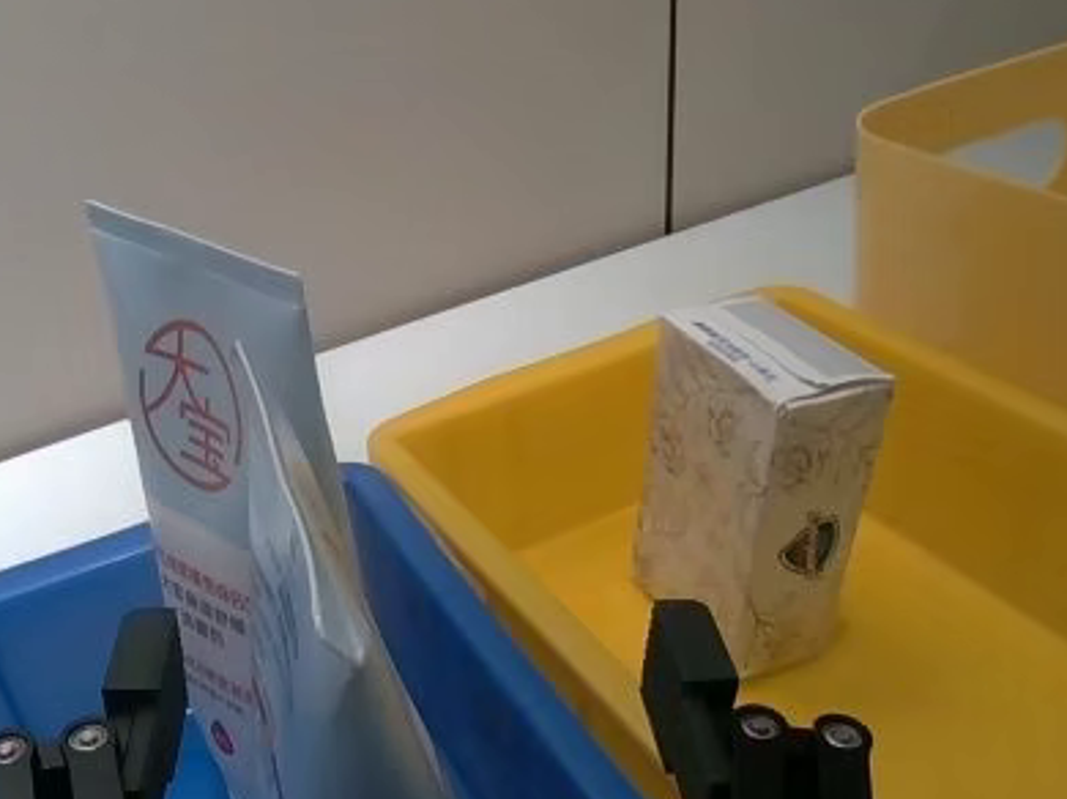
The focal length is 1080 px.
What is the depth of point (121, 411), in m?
0.532
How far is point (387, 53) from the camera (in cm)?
50.0
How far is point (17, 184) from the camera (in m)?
0.453
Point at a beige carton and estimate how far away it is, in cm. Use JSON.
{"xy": [767, 411], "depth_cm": 27.6}
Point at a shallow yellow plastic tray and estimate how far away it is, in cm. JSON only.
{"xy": [1046, 658], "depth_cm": 32.2}
